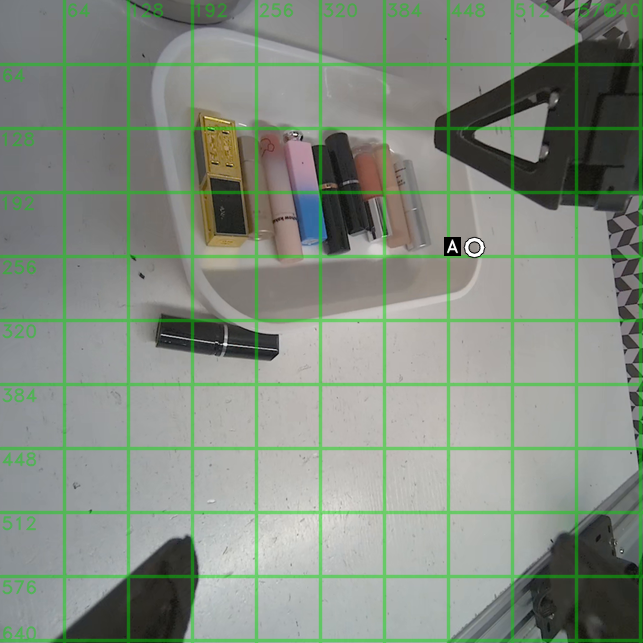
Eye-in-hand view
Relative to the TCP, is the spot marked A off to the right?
yes
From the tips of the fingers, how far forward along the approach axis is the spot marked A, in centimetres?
30.2 cm in the pointing direction.
